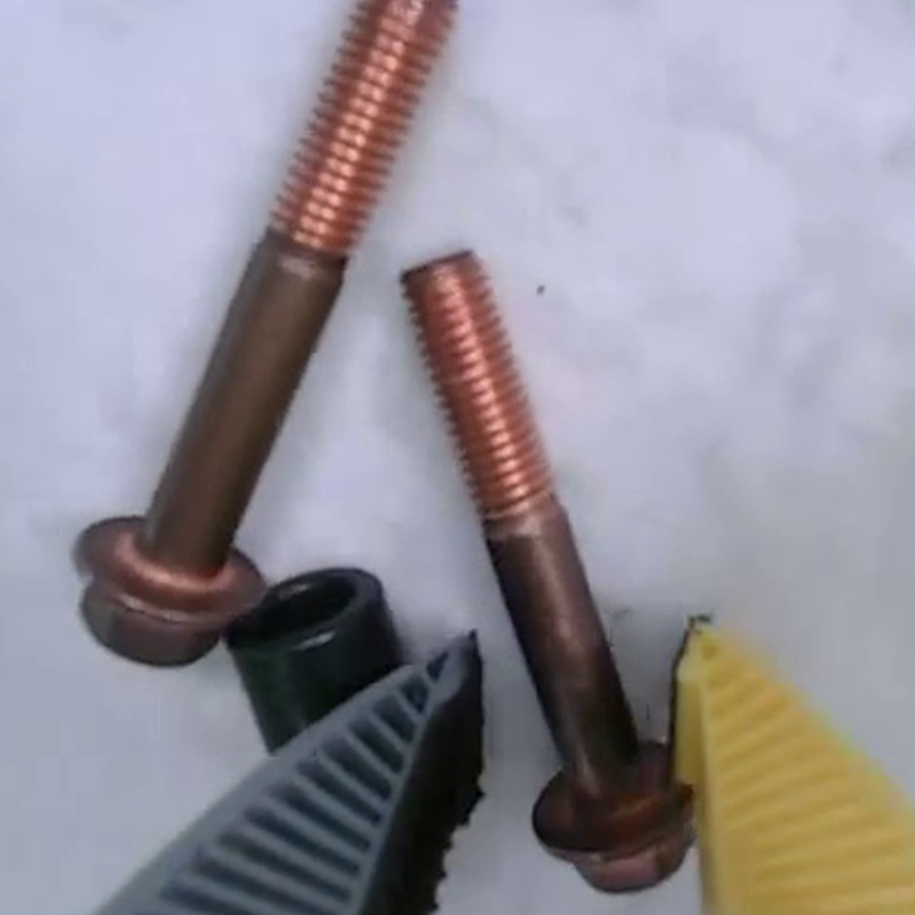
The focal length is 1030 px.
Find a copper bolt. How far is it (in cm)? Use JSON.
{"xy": [524, 533], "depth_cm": 12.1}
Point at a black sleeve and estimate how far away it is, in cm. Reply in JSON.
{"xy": [313, 636], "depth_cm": 12.3}
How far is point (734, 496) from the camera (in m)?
0.128
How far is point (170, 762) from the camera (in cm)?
14.7
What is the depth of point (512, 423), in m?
0.118
